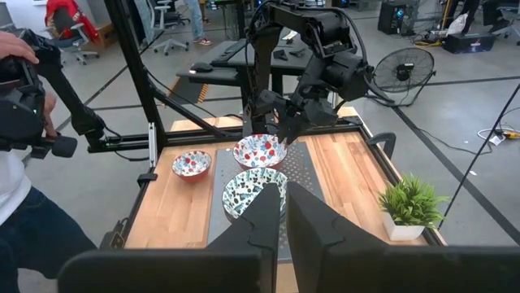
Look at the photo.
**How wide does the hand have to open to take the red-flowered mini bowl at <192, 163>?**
4.5 inches

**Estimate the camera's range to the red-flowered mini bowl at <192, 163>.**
33.2 inches

